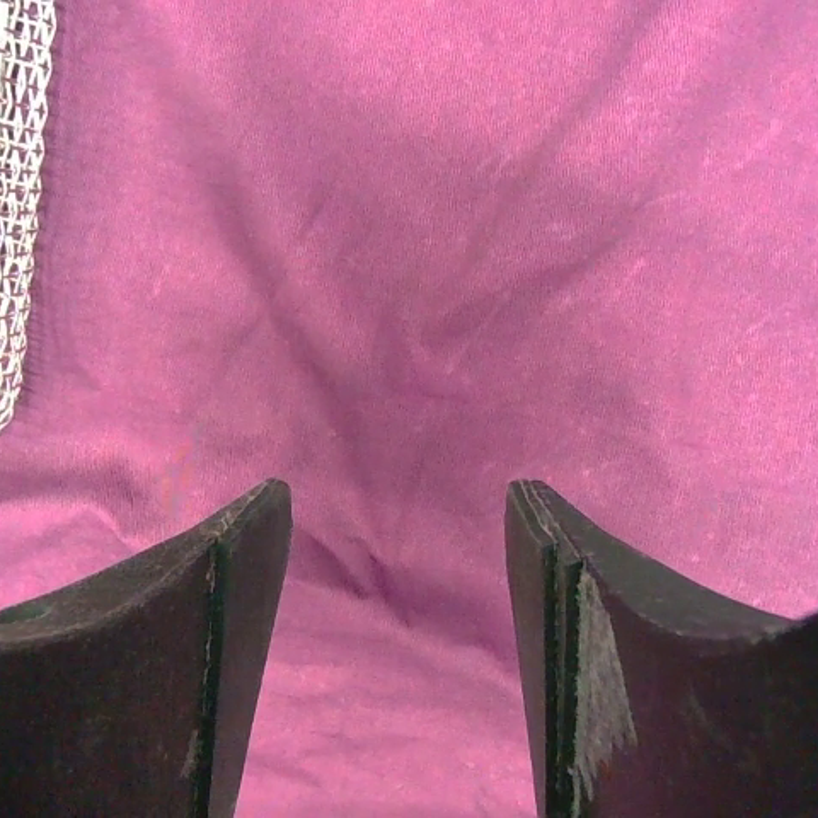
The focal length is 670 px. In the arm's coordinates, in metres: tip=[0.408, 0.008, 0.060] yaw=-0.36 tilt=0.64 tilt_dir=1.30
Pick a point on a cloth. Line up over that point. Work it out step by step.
Cloth: at (394, 256)
Spot straight below the gripper: (409, 438)
Offset right in the picture ≈ -0.004 m
Offset up in the picture ≈ 0.050 m
Picture right, in the arm's axes = (cos(yaw), sin(yaw)) = (cos(-0.36), sin(-0.36)) = (0.936, -0.352)
Picture up, in the arm's axes = (-sin(yaw), cos(yaw)) = (0.352, 0.936)
Move = offset right × picture right + offset up × picture up = -0.004 × (0.936, -0.352) + 0.050 × (0.352, 0.936) = (0.014, 0.048) m
Target = tip + move = (0.408, 0.008) + (0.014, 0.048) = (0.422, 0.056) m
Length of the move = √(0.014² + 0.048²) = 0.050 m
Lined up before the move (within 0.02 m)? 0.050 ≥ 0.02, so no
